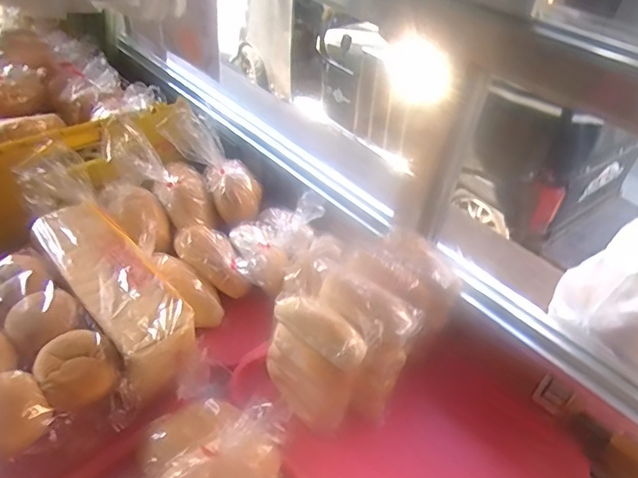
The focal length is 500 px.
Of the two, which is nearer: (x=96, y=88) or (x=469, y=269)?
(x=469, y=269)

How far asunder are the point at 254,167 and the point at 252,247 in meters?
0.279

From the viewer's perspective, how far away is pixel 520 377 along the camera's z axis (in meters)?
0.656

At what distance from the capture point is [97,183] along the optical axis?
2.711ft

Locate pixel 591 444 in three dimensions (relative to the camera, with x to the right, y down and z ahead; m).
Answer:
(0.332, 0.251, 0.607)

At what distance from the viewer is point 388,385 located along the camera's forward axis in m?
0.636

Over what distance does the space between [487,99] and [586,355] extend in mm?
1094

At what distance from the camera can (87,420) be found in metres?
0.554

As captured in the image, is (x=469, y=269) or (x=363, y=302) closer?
(x=363, y=302)

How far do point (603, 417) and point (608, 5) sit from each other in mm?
1192

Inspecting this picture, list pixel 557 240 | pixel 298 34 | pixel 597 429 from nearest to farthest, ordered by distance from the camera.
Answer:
1. pixel 597 429
2. pixel 557 240
3. pixel 298 34

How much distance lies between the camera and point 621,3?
1.314 m

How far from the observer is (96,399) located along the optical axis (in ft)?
1.857

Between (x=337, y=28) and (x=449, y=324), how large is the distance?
1867mm

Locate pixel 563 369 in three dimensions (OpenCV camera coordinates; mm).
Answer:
(311, 167, 636)

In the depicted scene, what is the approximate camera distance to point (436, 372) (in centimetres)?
68.7

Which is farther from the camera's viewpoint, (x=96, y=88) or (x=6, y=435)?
(x=96, y=88)

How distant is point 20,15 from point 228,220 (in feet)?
2.258

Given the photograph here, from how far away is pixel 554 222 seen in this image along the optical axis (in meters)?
1.853

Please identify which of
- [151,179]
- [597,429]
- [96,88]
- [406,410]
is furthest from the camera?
[96,88]

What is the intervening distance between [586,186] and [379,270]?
57.68 inches

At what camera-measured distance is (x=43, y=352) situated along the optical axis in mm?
564

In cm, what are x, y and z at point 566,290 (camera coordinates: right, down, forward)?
(33.3, 6.9, 67.1)
